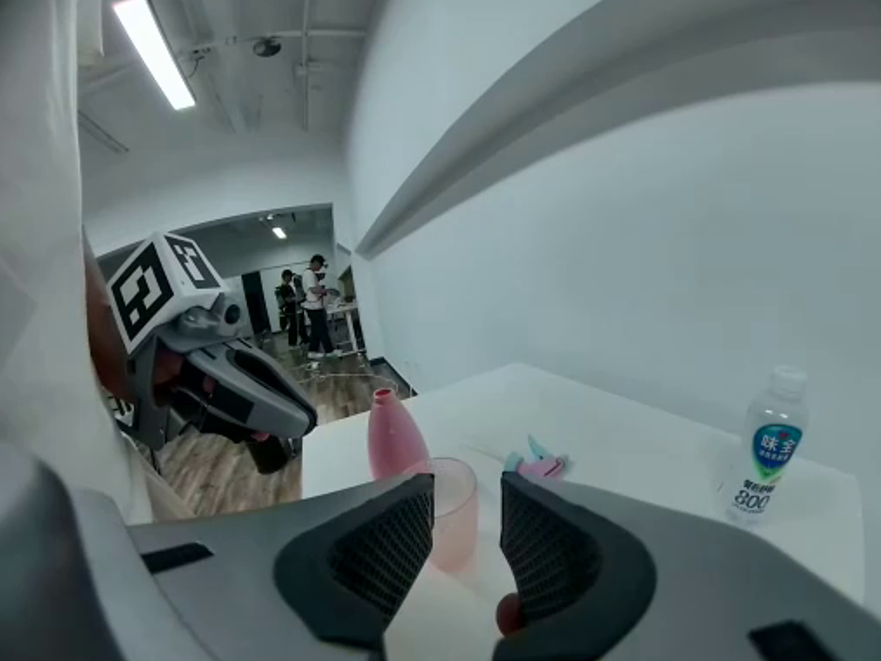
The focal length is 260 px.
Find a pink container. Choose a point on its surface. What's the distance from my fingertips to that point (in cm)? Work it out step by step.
Where the fingertips would meet: pixel (451, 471), depth ~ 10.7 cm
Pink container: pixel (397, 447), depth ~ 30.7 cm
Forward = object depth - fingertip depth = 30.7 - 10.7 = 20.0 cm
Right of the fingertips ~ -8.1 cm
Down from the fingertips ~ 7.1 cm
Straight-line distance = sqrt(forward**2 + right**2 + down**2) = sqrt(20.0**2 + (-8.1)**2 + 7.1**2) = 22.7 cm
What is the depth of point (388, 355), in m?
3.164
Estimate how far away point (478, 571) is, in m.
0.218
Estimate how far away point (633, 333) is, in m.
0.498
